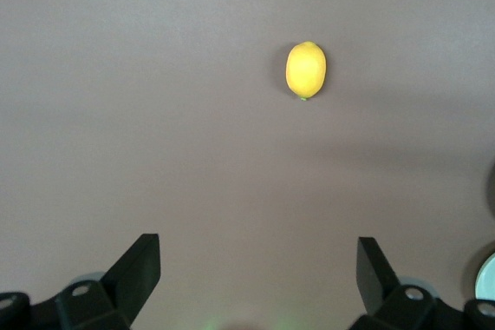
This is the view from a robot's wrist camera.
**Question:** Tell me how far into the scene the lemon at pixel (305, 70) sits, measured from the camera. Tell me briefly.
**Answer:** Somewhere near 51.1 cm.

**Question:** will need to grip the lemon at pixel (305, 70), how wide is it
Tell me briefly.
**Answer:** Probably around 6.0 cm.

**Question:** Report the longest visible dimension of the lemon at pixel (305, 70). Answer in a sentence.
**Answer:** It measures roughly 8.9 cm.

